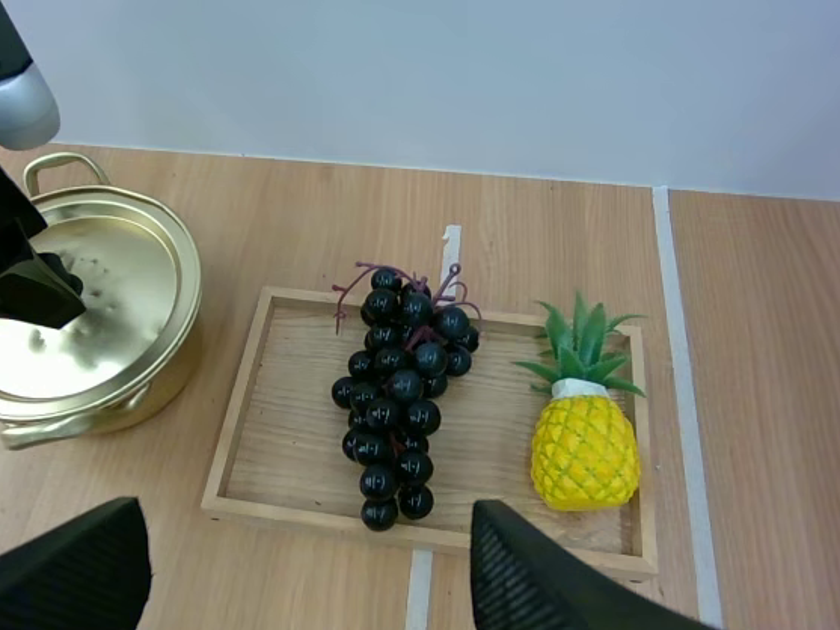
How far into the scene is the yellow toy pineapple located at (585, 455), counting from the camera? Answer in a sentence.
The distance between the lens and the yellow toy pineapple located at (585, 455) is 30.6 centimeters.

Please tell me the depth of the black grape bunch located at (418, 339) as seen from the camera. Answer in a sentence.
The range from the camera to the black grape bunch located at (418, 339) is 37.4 centimeters.

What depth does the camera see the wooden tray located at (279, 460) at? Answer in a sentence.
From the viewpoint of this photo, the wooden tray located at (279, 460) is 37.0 centimeters away.

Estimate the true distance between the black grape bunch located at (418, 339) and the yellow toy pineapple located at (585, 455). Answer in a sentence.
From the black grape bunch located at (418, 339) to the yellow toy pineapple located at (585, 455) it is 12.5 centimeters.

